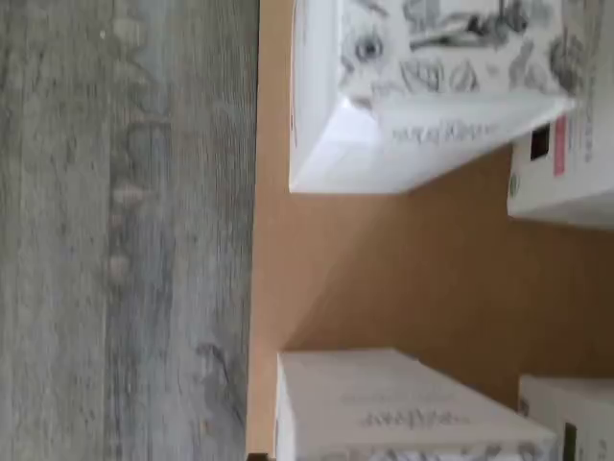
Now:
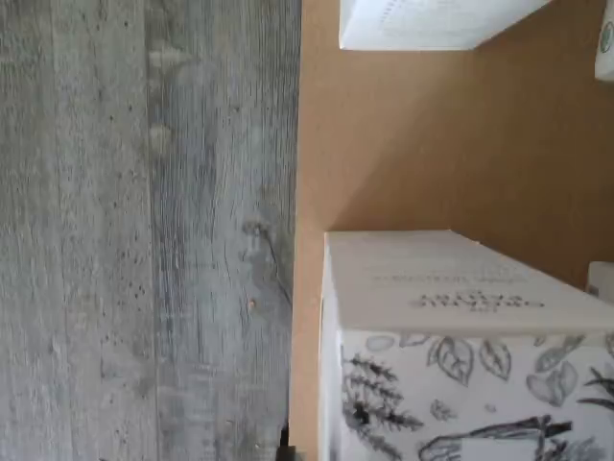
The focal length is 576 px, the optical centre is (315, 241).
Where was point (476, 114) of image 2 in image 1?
[408, 247]
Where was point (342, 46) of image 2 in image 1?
[291, 189]
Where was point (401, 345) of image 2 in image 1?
[351, 459]
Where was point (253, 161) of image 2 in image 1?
[208, 287]
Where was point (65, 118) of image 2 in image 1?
[28, 249]
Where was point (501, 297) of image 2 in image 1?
[435, 414]
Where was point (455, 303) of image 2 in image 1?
[397, 420]
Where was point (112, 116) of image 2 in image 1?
[74, 247]
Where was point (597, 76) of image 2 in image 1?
[510, 214]
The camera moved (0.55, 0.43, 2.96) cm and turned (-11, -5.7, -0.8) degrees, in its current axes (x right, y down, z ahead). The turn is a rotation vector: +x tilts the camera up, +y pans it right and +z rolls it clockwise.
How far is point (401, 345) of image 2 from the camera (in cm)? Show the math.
In image 1: (351, 459)
Lens distortion: small
Without the rotation = (351, 459) rotated by (11, 5.7, 0.8) degrees = (404, 342)
Shift in x = 404 - 401 = 3 px, too small to triangulate
Estimated depth: about 11.5 cm
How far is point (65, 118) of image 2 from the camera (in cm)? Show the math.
In image 1: (28, 249)
Lens distortion: small
Without the rotation = (28, 249) rotated by (11, 5.7, 0.8) degrees = (93, 136)
Shift in x = 93 - 65 = 28 px
Pixels from centre = 93 - 315 = -222 px
Depth = (focal length * move right - pixels from centre * move ahead) / shift = (576 * 0.55 - (-222) * 2.96) / 28 = (316.8 - (-657.12)) / 28 = 973.92 / 28 = 34.8 cm
